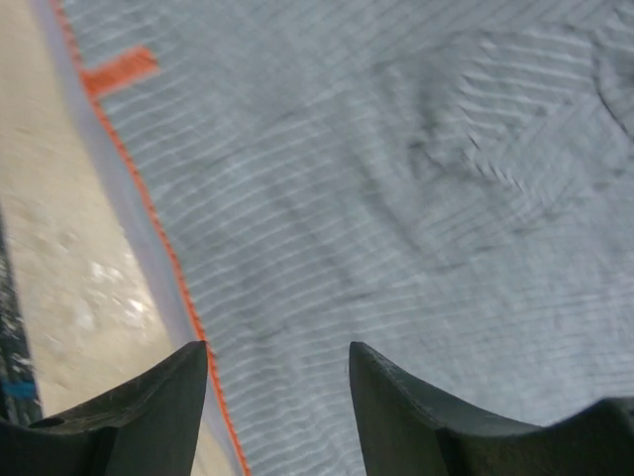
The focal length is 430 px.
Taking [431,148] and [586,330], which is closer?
[431,148]

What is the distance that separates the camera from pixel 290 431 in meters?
0.224

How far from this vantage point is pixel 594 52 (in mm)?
200

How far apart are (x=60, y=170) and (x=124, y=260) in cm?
4.8

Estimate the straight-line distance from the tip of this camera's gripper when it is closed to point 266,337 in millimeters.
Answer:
67

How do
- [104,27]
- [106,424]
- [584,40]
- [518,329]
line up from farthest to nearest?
1. [518,329]
2. [584,40]
3. [104,27]
4. [106,424]

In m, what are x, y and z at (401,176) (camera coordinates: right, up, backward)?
(0.038, 0.028, -0.200)

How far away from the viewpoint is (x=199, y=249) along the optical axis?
197 mm

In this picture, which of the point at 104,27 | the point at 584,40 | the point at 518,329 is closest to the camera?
the point at 104,27

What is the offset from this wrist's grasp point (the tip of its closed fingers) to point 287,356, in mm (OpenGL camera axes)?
(-1, -21, -69)

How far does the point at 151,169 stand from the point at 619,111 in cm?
21.5

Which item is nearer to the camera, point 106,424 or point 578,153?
point 106,424

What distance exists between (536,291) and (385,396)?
15.6cm

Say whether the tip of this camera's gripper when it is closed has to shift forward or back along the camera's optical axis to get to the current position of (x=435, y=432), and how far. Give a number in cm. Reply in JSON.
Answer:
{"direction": "back", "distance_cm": 7.7}

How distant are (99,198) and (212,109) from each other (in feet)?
0.213

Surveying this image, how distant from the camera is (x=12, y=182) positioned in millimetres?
180

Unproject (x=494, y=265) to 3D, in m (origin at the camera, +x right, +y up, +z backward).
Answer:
(0.086, -0.013, -0.215)

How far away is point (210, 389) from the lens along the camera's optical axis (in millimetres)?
212

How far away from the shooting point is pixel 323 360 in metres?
0.217

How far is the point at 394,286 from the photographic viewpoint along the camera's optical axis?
212 mm

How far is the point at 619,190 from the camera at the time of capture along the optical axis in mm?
215

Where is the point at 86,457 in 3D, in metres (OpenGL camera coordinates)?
(-0.031, -0.029, -0.054)

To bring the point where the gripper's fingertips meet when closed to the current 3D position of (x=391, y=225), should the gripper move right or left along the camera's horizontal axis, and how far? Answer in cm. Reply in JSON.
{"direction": "right", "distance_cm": 4.8}

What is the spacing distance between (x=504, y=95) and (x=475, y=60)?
21 mm

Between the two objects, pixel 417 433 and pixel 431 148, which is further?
pixel 431 148

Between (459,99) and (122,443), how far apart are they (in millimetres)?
186

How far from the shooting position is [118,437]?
0.211ft
